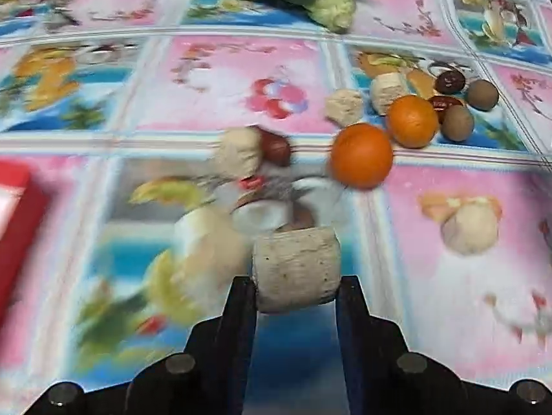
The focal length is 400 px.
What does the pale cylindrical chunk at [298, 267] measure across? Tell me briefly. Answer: About 28 millimeters across.
